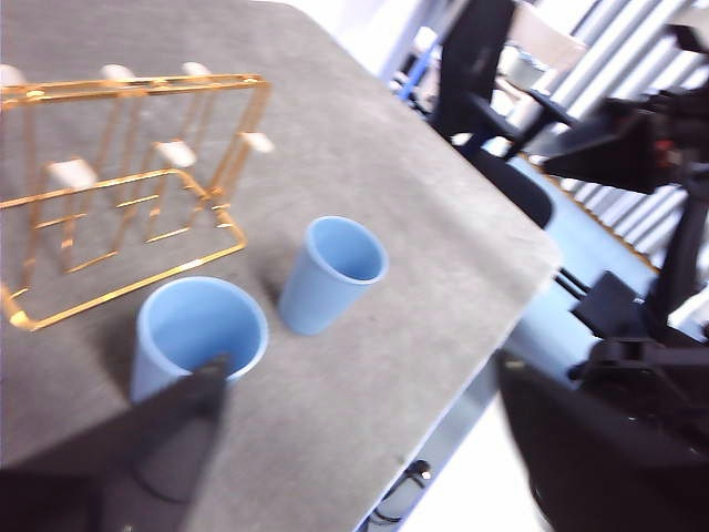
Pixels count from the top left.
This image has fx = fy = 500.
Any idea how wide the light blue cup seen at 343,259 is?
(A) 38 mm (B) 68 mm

(B) 68 mm

